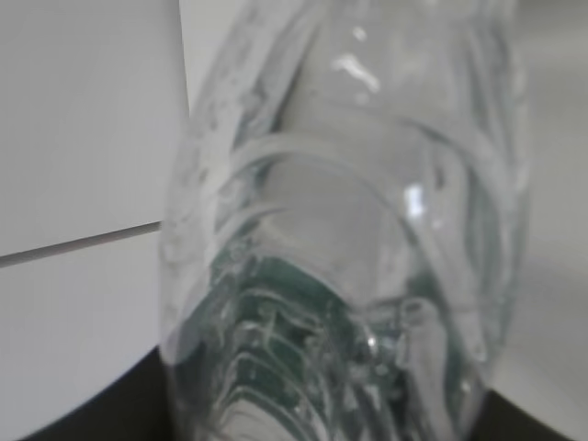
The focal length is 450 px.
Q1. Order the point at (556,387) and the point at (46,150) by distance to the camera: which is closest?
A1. point at (556,387)

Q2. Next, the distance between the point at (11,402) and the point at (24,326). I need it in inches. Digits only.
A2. 2.4

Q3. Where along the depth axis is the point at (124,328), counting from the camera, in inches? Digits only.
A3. 15.2

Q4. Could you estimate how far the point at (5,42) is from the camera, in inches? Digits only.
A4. 11.7

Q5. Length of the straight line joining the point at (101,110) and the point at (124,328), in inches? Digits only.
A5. 7.1

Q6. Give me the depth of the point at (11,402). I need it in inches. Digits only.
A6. 13.3

